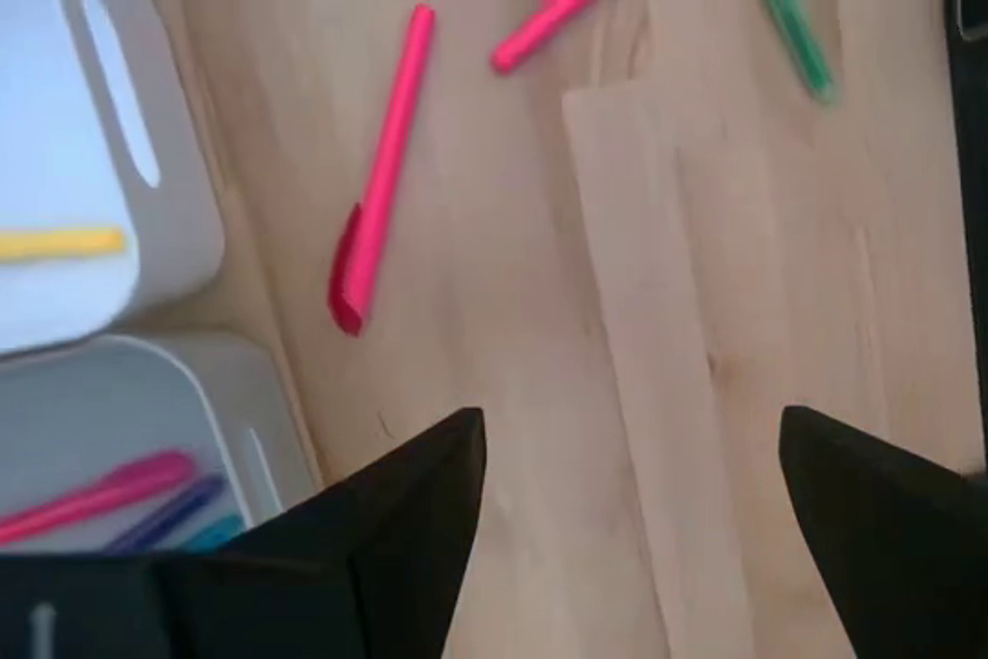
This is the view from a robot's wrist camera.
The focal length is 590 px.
Question: If one person said the pink marker at (366, 231) is left of the green marker at (826, 97) and another said the green marker at (826, 97) is left of the pink marker at (366, 231), which claim would be wrong, the second claim or the first claim?
Answer: The second claim.

Question: If we keep only the pixel columns to the right of the green marker at (826, 97)'s center, is the pink marker at (366, 231)'s center kept?
Answer: No.

